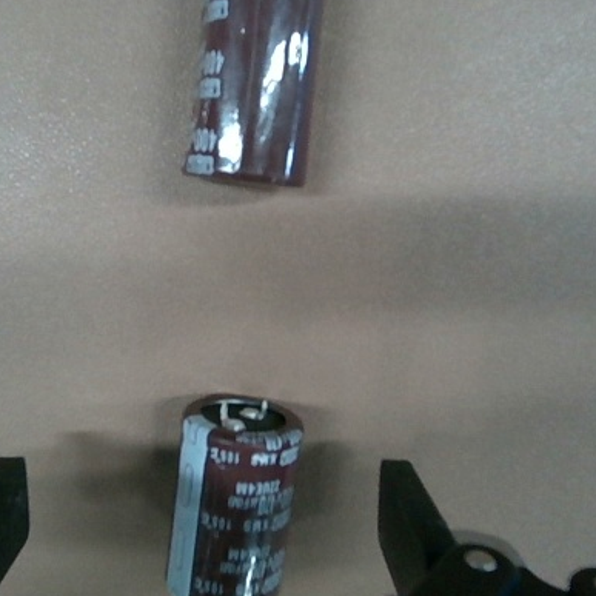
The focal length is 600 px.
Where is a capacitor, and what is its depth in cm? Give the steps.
Pixel: (236, 515)
Opposite edges: (174, 501), (289, 514)
Apparent span = sqrt((289 - 174)^2 + (514 - 501)^2) = 116 px
Actual span ≈ 2.8 cm
Depth = focal length * actual span / apparent span = 600 * 2.8 / 116 = 14.5 cm
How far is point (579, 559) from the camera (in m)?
0.165
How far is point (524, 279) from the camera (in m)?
0.157
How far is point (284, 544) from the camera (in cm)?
14.5
